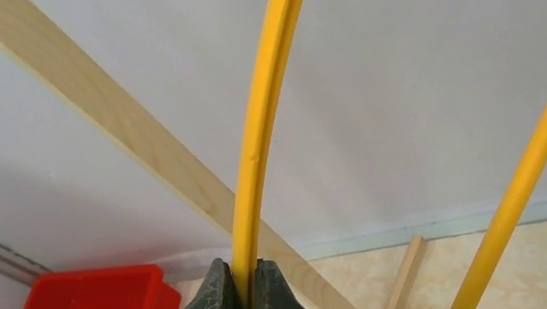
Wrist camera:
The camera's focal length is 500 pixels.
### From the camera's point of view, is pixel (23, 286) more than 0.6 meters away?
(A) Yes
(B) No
(A)

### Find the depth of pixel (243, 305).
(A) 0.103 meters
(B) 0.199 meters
(A)

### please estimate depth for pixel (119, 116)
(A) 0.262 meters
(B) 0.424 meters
(A)

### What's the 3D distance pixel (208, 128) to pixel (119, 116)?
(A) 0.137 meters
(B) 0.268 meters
(B)

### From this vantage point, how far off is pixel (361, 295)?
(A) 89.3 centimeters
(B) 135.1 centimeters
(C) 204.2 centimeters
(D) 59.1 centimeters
(D)

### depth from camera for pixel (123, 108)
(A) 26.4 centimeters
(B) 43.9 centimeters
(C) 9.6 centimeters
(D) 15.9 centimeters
(A)

